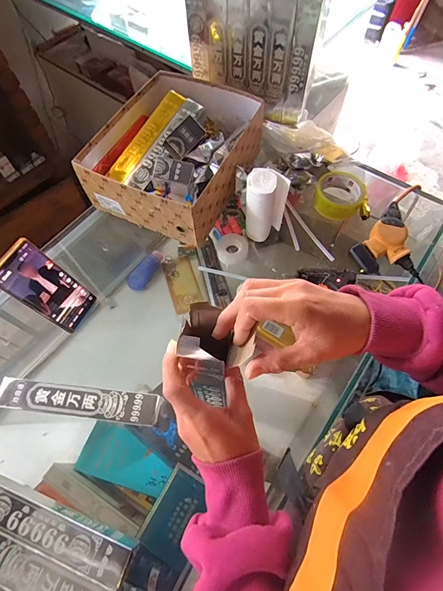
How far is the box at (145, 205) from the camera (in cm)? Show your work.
Endpoints: (210, 83), (126, 220)
Real size ≈ 31.1 cm
Size in the image = √((210 − 126)² + (220 − 83)²) = 161 px
Focal length ≈ 320 px
Distance from the camera = focal length × real size / size in the image = 320 × 31.1 / 161 = 61.8 cm
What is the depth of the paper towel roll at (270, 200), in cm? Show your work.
Endpoints: (267, 168), (263, 242)
Real size ≈ 13.0 cm
Size in the image = √((267 − 263)² + (242 − 168)²) = 74 px
Distance from the camera = focal length × real size / size in the image = 320 × 13.0 / 74 = 56.2 cm
